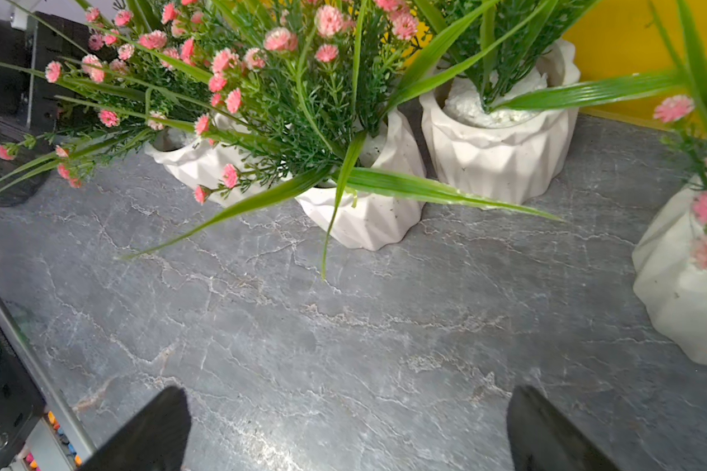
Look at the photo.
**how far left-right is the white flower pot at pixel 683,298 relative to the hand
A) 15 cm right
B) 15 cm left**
A

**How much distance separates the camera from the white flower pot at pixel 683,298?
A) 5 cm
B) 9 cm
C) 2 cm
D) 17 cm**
D

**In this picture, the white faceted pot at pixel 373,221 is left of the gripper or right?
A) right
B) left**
A

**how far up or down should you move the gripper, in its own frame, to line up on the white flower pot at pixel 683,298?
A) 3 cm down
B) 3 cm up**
A

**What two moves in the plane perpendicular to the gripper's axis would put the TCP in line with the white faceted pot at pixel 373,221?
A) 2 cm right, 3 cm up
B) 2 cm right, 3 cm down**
B

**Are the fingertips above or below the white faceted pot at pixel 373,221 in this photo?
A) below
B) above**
A

